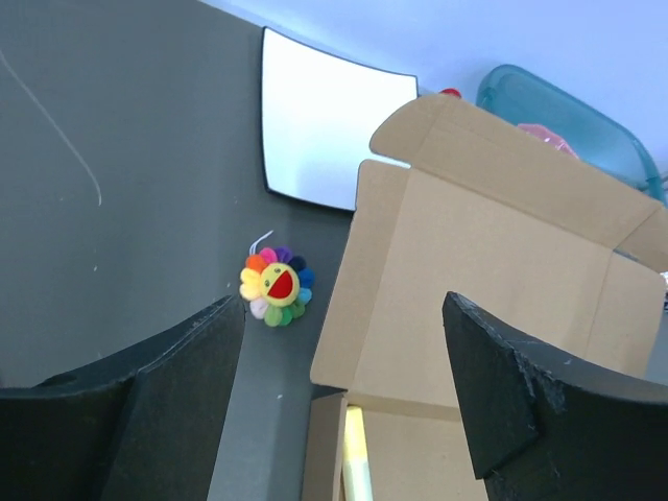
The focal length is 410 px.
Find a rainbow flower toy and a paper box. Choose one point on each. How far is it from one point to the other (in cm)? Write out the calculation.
Rainbow flower toy: pixel (277, 279), depth ≈ 36.5 cm
Paper box: pixel (499, 219), depth ≈ 35.1 cm
Offset in the image plane ≈ 20.0 cm
Depth offset = 36.5 − 35.1 = 1.4 cm
Straight-line distance = √(offset in the image plane² + depth offset²) = √(20.0² + 1.4²) = 20.0 cm
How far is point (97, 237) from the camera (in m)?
0.329
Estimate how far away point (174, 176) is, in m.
0.376
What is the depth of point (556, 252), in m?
0.382
